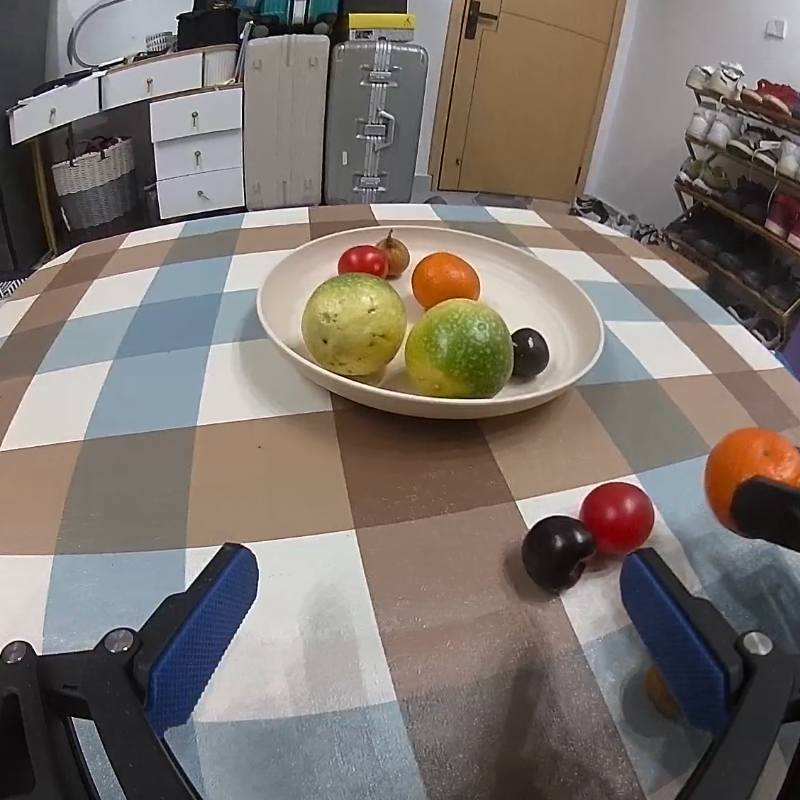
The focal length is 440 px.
**If the camera wanted to lean toward the dark plum located at (555,552), which way would it lean, left or right?
(1) right
(2) left**
(1) right

**After the wrist spins the camera 180 degrees about its viewing axis, where does the shoe rack located at (770,169) appear, right or left?
(1) right
(2) left**
(2) left

